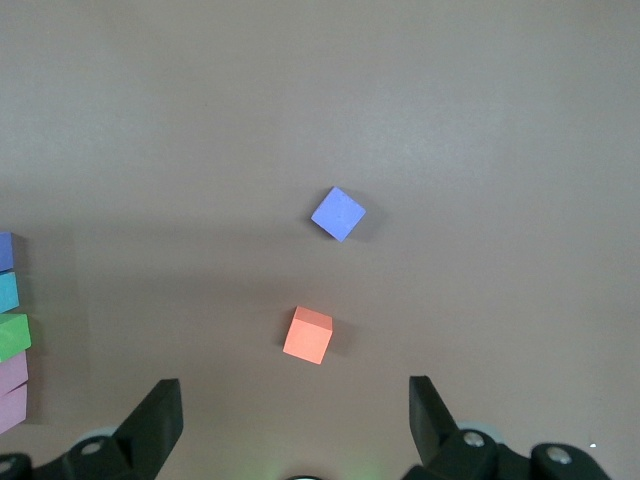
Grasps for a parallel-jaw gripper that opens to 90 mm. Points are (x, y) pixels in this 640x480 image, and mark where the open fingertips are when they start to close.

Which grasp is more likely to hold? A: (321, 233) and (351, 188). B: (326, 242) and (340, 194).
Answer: A

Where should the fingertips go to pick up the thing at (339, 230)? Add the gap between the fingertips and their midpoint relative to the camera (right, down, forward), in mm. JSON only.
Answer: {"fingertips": [[317, 196], [358, 228]], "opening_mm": 80, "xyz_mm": [24, -44, 597]}

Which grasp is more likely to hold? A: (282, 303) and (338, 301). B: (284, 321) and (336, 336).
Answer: B

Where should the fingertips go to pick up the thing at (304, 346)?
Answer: [[284, 325], [332, 341]]

